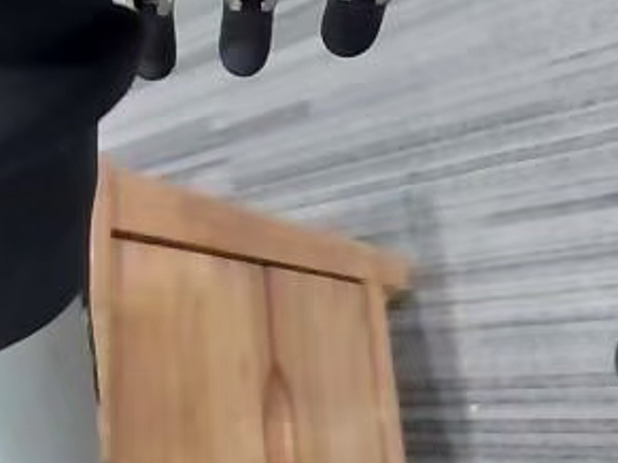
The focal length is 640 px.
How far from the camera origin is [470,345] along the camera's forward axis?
2.001ft

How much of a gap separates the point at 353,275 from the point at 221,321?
21.4 cm

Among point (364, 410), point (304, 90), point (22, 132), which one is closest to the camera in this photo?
point (22, 132)

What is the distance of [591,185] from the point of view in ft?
1.93

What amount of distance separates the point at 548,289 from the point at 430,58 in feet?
0.79

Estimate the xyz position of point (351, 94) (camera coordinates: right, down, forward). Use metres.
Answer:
(0.043, -0.144, 0.689)

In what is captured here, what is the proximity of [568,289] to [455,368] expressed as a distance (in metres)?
0.11

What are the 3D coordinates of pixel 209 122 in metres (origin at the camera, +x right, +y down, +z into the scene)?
(-0.120, -0.132, 0.768)

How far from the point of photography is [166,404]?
32.0 cm

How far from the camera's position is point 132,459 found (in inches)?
11.41

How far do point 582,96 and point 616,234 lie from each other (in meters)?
0.12

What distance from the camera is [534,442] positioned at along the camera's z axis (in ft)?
1.91

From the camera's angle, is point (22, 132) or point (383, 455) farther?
point (383, 455)

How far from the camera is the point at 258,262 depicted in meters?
0.43

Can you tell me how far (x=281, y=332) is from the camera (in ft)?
1.45

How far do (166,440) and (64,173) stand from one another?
0.28 meters

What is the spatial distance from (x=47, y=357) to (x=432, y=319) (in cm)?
57.6

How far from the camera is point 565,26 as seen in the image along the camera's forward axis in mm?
613

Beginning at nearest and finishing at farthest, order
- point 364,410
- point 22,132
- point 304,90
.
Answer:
point 22,132 → point 364,410 → point 304,90

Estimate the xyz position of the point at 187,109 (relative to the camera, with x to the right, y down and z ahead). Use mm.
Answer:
(-149, -152, 784)

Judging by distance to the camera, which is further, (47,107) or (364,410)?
(364,410)

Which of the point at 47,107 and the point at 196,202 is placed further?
the point at 196,202

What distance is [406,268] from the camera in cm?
63.9
